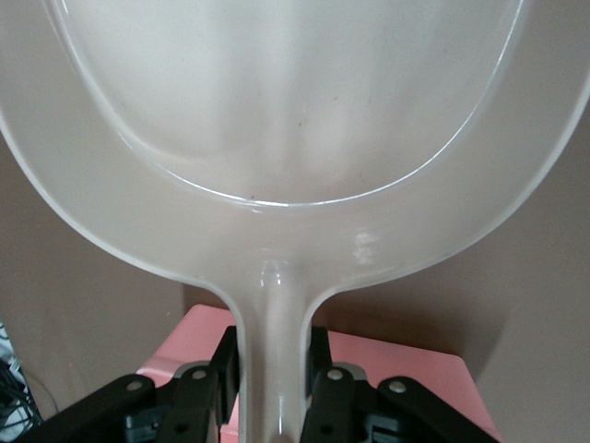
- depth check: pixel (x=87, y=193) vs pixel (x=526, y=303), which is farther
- Pixel (x=526, y=303) sits farther back.
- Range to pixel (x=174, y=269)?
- Pixel (x=174, y=269) sits about 14.1 cm away.
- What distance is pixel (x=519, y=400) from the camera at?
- It's 39.2 cm away.
